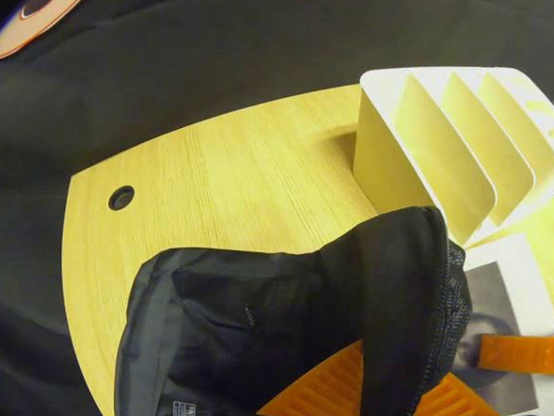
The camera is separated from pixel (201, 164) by 53.7 cm.
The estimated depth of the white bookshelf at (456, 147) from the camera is 31.3 cm.
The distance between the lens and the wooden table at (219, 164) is 53.1 cm.
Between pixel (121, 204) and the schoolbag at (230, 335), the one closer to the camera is the schoolbag at (230, 335).
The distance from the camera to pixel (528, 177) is 29.1 cm.
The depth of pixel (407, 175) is 30.9 cm.
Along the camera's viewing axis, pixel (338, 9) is 42.2 cm out.
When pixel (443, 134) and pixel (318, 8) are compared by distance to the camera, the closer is pixel (443, 134).
